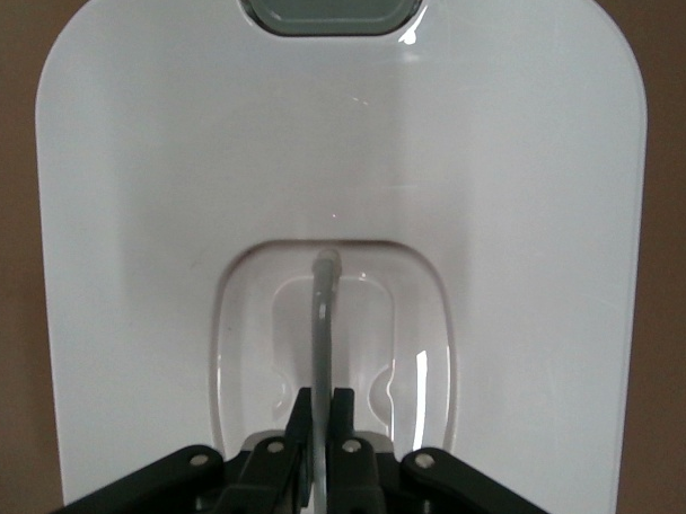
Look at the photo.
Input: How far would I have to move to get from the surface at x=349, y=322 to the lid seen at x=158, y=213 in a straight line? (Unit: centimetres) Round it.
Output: about 9 cm
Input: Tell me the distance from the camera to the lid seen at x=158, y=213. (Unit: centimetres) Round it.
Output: about 17 cm
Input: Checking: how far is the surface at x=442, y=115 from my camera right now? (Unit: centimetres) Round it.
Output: about 16 cm
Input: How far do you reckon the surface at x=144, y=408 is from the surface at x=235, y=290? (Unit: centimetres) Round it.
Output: about 7 cm
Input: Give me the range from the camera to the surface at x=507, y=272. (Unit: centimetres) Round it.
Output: about 17 cm
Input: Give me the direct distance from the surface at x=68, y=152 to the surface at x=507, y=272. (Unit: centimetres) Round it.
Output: about 17 cm
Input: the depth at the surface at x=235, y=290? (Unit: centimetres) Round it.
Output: about 18 cm
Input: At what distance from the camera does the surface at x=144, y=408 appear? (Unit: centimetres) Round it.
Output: about 19 cm
